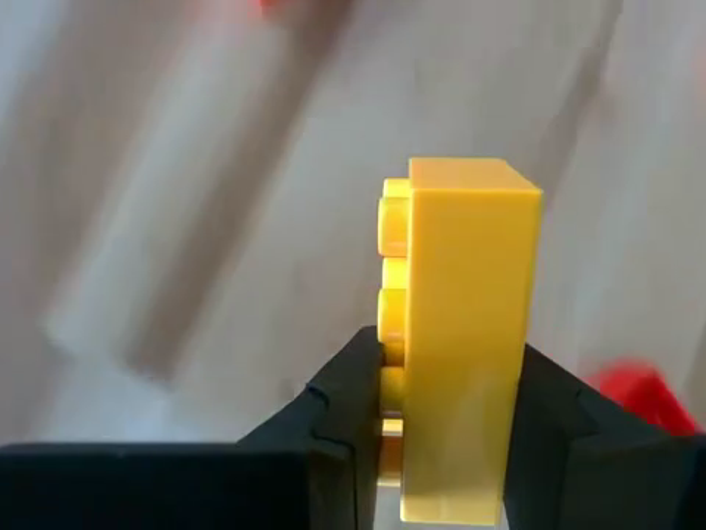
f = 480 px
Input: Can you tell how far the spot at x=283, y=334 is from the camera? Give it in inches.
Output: roughly 6.6 inches
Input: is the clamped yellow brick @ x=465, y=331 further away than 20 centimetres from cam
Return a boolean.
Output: false
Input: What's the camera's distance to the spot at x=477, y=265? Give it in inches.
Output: roughly 2.9 inches
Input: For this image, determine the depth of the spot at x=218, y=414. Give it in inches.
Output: roughly 6.5 inches
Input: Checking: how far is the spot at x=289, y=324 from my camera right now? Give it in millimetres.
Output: roughly 169 millimetres
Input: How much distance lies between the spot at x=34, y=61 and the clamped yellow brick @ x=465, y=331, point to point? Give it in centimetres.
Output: roughly 17.2 centimetres
